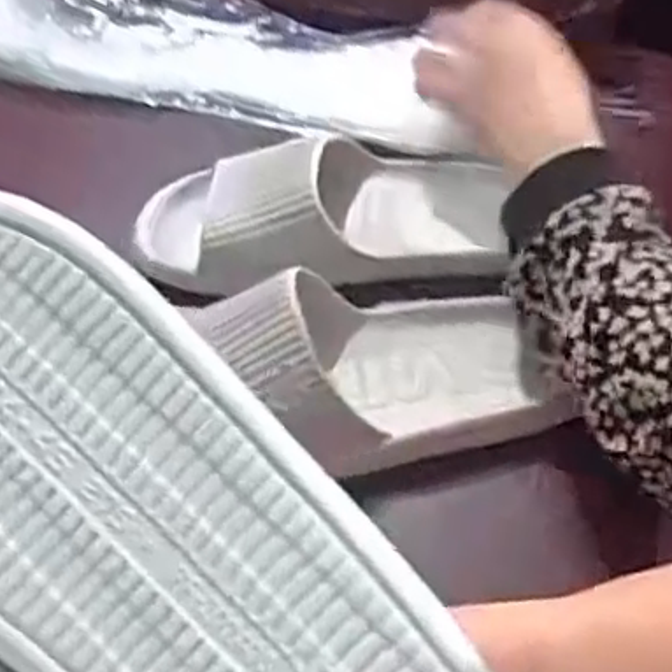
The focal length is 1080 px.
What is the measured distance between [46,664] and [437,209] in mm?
470

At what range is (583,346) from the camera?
552 mm

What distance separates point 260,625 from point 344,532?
3.6cm

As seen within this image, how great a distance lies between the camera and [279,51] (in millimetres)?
844

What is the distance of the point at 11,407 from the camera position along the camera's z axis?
332mm

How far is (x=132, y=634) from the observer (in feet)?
1.026

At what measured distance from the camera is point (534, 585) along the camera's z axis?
592 millimetres

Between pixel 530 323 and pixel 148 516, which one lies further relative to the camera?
pixel 530 323

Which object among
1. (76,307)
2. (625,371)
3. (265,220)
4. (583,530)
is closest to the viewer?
(76,307)

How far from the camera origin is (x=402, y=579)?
307 mm

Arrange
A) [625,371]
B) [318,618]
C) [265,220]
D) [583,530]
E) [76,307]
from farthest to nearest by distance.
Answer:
[265,220]
[583,530]
[625,371]
[76,307]
[318,618]

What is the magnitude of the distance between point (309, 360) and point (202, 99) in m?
0.318

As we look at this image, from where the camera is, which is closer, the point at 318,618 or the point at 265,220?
the point at 318,618

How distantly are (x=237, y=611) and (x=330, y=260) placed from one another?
0.391m

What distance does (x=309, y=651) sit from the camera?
0.996 ft

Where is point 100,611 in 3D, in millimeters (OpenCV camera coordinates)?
(-69, 81, 316)

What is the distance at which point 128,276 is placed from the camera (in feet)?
1.111

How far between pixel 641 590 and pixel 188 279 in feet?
1.421

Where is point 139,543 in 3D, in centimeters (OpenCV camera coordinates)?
(-5.8, 6.1, 31.8)

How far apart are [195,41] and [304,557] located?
59.4 cm

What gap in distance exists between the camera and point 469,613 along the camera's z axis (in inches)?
13.38

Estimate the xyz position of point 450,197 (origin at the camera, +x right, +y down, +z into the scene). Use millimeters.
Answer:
(76, -92, 725)

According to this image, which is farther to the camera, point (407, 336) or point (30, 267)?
point (407, 336)
